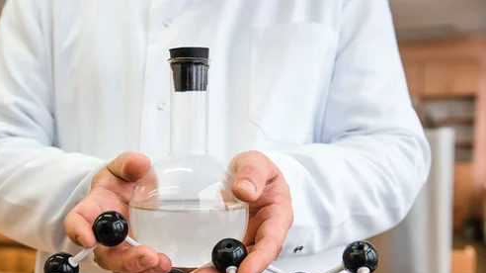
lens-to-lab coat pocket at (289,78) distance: 1009 mm.
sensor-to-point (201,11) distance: 1042 mm.
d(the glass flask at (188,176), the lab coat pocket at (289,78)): 375 mm.
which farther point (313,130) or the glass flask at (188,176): Point (313,130).
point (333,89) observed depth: 1037 mm.
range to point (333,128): 1042 mm.
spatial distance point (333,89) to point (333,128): 46 mm.
